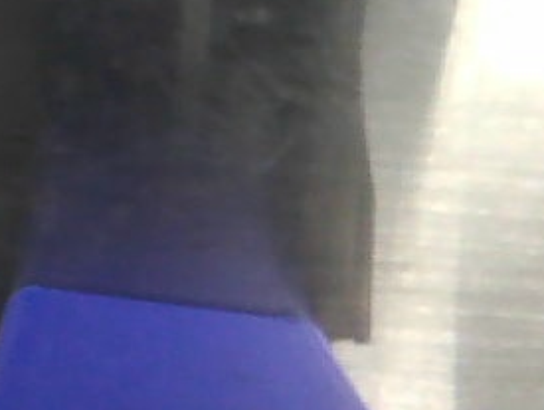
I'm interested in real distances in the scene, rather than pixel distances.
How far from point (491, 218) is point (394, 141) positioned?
18 mm

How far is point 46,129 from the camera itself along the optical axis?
0.417 feet

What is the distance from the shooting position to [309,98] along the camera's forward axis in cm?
13.2

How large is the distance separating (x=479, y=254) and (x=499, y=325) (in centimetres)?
1.1

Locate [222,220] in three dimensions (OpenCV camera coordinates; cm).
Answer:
(-0.7, 0.2, 13.3)

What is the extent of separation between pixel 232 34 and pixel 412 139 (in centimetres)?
2.8

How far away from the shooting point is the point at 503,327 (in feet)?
0.467

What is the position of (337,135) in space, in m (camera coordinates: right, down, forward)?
(0.009, -0.009, 0.133)

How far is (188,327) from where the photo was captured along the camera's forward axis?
12.4 centimetres

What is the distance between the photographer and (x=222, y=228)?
13.3 cm

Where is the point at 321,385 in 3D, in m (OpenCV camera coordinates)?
(0.005, 0.019, 0.106)

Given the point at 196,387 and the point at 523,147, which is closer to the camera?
the point at 196,387

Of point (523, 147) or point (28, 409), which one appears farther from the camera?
point (523, 147)

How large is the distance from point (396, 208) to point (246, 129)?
23 millimetres

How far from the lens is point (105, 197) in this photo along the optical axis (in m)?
0.129

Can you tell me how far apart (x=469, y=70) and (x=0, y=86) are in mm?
62

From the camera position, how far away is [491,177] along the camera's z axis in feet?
0.453

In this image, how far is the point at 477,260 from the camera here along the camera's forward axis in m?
0.140

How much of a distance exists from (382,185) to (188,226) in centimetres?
2.7

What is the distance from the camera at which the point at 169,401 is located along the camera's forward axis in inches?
3.79
